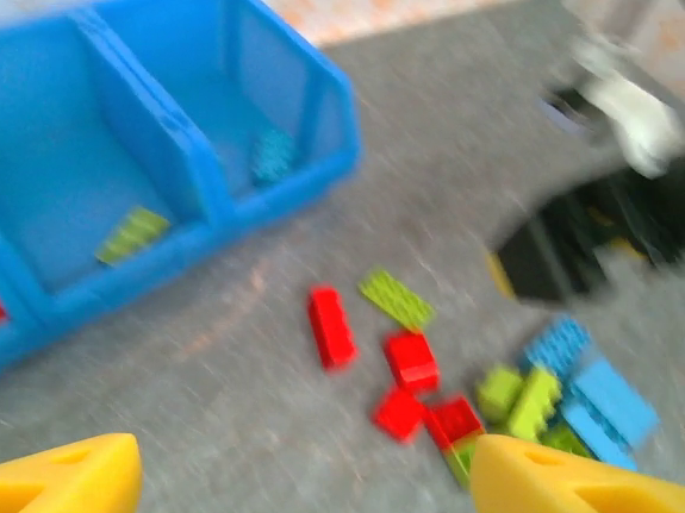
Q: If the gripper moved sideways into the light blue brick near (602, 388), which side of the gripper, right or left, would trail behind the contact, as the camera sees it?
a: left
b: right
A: a
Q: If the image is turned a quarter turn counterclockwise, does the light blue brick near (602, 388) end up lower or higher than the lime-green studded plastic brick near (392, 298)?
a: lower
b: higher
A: b
